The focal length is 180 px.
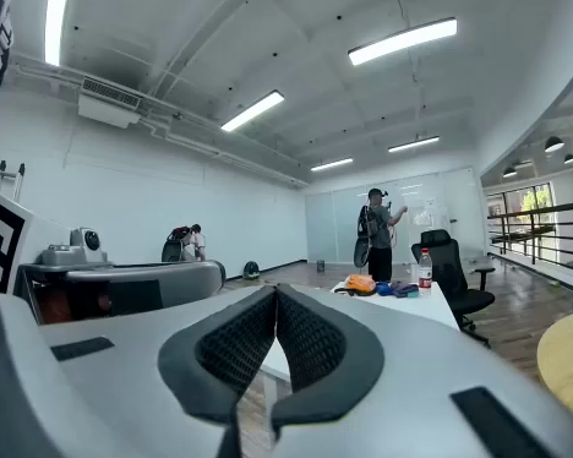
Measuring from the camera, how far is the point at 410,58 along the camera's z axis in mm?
1982

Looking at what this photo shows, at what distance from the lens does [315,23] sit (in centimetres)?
153.9

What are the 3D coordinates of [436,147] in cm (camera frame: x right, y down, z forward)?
(441.3, -215.3, 421.1)

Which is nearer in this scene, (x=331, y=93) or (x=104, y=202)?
(x=104, y=202)

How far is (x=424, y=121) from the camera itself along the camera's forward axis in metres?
3.570

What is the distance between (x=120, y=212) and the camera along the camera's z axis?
2496 millimetres

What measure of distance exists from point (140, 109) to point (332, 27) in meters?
3.265

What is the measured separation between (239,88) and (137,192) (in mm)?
2731

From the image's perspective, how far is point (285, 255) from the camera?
5918mm

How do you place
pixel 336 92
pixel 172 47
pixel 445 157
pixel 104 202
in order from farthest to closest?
1. pixel 445 157
2. pixel 336 92
3. pixel 104 202
4. pixel 172 47

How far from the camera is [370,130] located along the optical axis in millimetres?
4300

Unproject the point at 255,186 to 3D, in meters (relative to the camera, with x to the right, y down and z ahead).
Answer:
(-0.880, -1.176, 5.043)

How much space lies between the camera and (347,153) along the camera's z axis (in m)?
5.710

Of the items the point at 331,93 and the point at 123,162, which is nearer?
the point at 123,162

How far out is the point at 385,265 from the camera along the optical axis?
2551mm

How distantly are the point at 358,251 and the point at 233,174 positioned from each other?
345.8cm

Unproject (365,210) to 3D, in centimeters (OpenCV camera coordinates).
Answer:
(118.2, -25.7, 265.8)

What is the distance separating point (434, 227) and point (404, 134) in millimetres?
2808

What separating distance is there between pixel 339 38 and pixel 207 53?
2.032 metres

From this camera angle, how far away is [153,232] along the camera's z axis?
2.987 metres

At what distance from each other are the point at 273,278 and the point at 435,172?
17.430 feet

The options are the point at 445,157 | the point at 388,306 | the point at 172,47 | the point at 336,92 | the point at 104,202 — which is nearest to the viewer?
the point at 388,306

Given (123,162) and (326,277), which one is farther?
(326,277)
